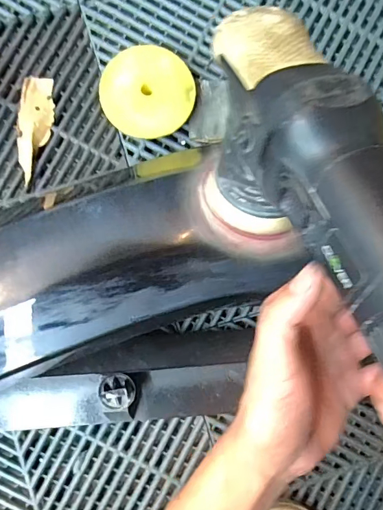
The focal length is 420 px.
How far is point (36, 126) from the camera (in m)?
0.458
